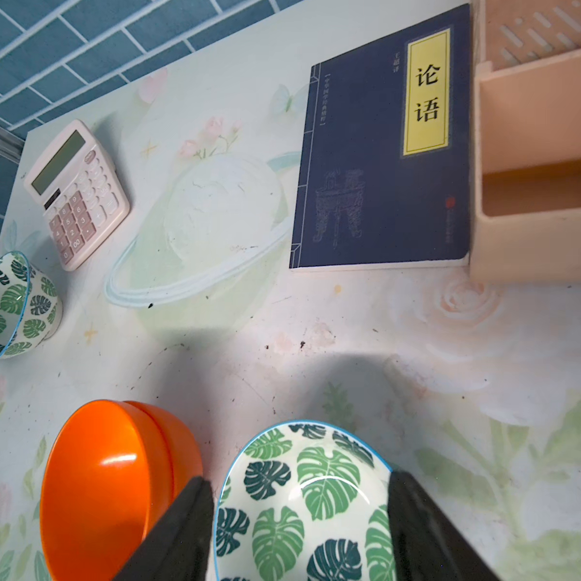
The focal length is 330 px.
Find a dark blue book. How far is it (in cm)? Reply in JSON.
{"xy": [385, 166], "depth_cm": 25.2}
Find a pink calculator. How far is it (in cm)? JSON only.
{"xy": [71, 182], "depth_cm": 42.1}
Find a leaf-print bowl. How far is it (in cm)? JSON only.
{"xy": [301, 515], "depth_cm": 22.0}
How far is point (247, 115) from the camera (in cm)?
34.4
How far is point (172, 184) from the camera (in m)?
0.372
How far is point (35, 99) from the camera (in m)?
0.533
